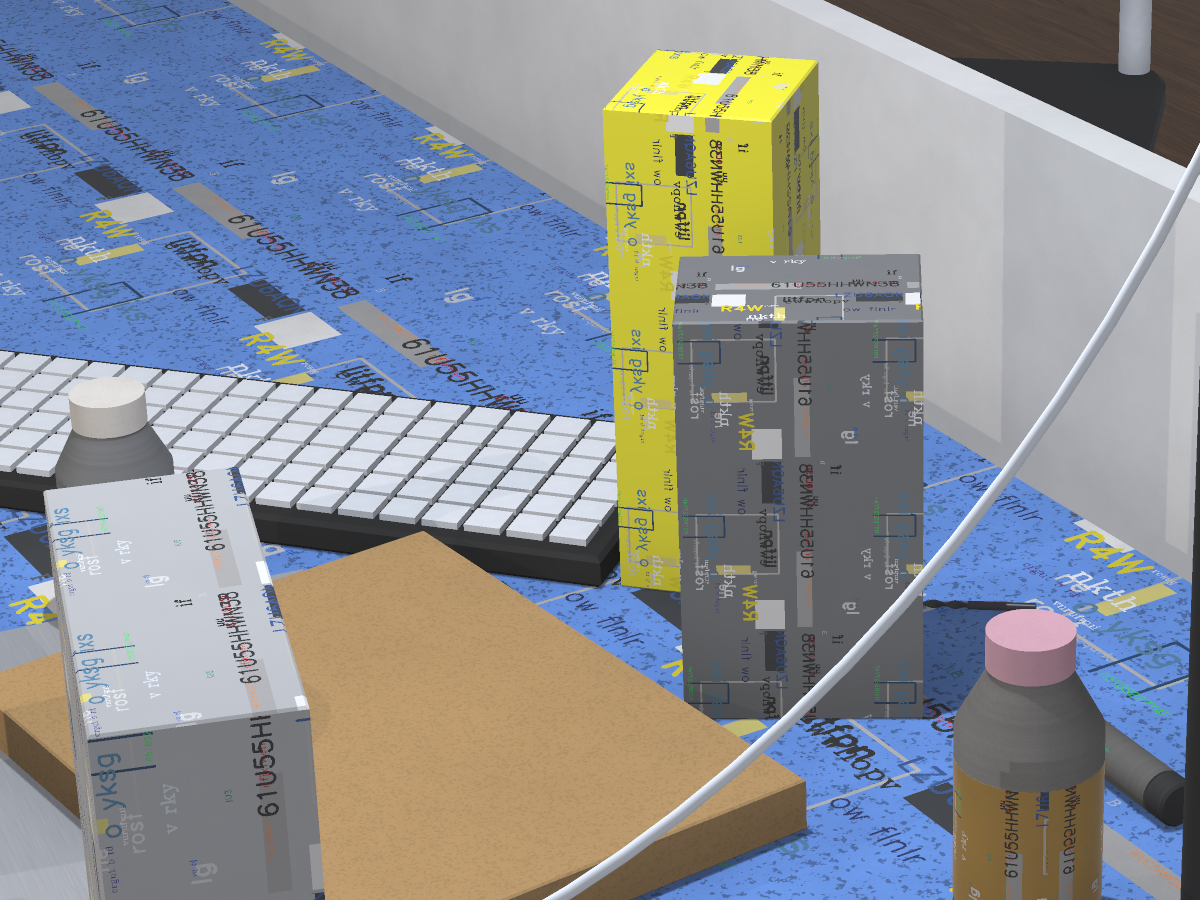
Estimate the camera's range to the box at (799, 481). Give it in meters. 1.34
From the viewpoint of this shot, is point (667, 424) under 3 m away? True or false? true
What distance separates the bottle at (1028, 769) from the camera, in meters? 1.20
